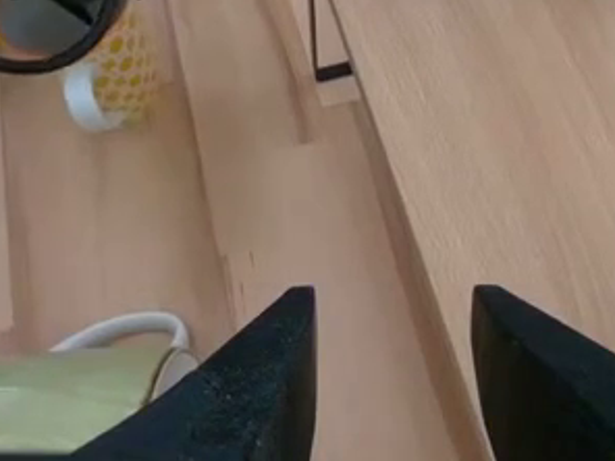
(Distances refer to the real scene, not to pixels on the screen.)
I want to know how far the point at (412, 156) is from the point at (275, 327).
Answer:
Straight line: 231 millimeters.
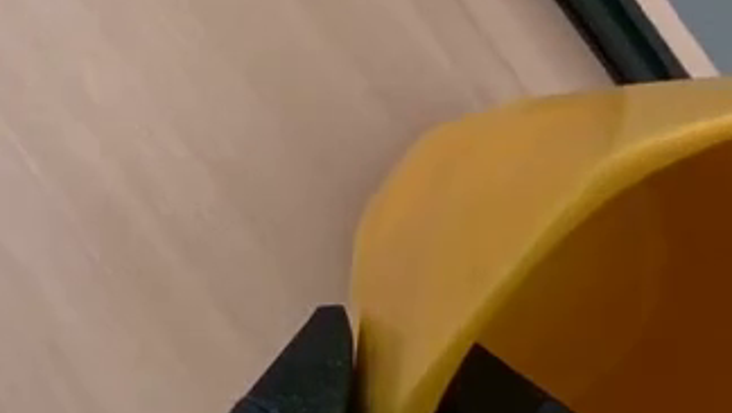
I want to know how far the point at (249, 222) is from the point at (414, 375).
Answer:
Straight line: 106 millimeters.
